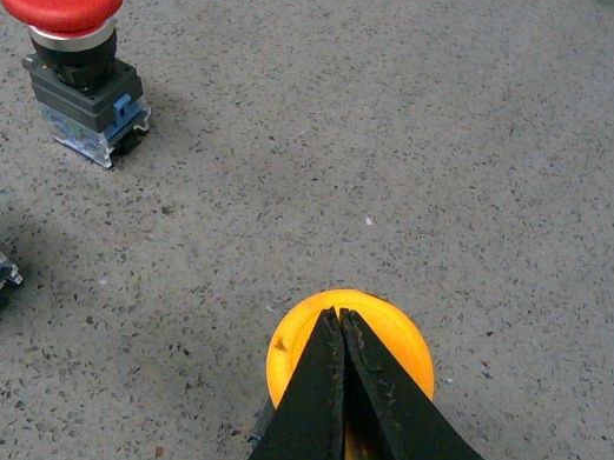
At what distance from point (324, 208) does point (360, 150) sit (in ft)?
0.143

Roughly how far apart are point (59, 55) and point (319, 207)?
0.122 m

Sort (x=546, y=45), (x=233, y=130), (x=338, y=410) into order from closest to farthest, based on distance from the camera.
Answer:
(x=338, y=410)
(x=233, y=130)
(x=546, y=45)

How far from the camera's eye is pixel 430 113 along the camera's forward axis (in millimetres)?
268

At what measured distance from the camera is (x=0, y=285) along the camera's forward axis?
0.159 m

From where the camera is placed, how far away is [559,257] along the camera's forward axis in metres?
0.233

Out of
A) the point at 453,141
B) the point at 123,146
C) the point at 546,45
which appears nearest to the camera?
the point at 123,146

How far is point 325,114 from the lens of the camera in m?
0.252

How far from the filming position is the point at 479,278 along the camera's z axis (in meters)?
0.217

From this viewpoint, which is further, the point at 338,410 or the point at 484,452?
the point at 484,452

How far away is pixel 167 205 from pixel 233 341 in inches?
2.66

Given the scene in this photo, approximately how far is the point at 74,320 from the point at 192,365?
0.155 feet

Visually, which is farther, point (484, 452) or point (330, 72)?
point (330, 72)

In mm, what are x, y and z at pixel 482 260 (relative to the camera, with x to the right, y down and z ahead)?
(81, 14, 222)

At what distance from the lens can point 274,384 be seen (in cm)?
10.2

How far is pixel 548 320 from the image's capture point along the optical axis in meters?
0.213

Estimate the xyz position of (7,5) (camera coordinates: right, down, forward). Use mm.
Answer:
(-96, -72, 142)

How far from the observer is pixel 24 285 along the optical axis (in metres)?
0.173

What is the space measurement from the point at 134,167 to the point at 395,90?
6.02 inches

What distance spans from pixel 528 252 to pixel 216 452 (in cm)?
16.8

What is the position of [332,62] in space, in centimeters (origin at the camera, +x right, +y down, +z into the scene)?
(1.5, -9.8, 27.4)

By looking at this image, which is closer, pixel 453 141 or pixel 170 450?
pixel 170 450

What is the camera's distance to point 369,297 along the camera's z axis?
4.45 inches
